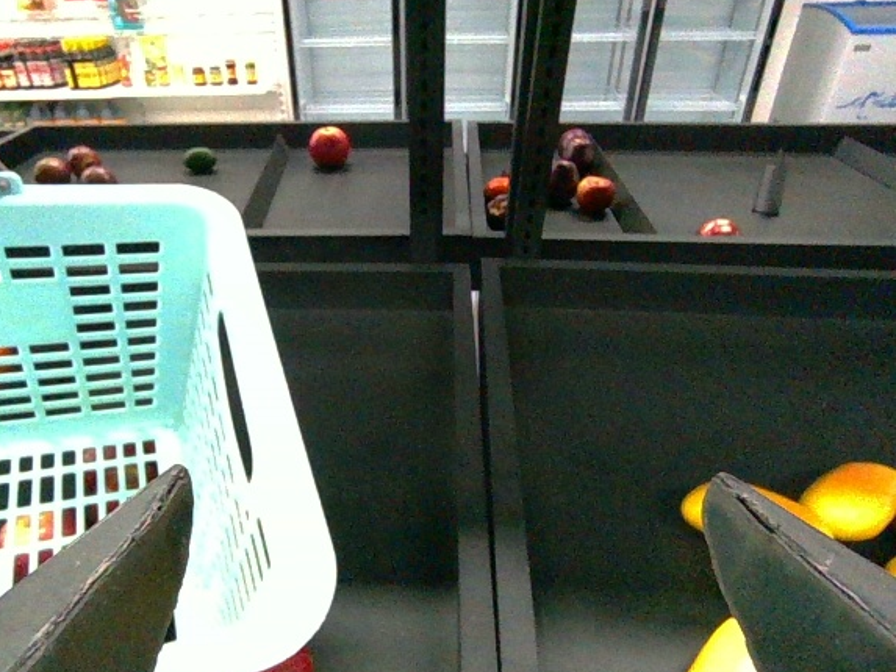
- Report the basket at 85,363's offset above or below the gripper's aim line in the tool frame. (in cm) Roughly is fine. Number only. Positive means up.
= -14
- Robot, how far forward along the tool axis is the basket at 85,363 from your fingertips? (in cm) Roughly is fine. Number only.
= 27
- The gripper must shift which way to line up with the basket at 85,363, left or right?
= left
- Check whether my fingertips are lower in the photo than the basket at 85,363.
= yes
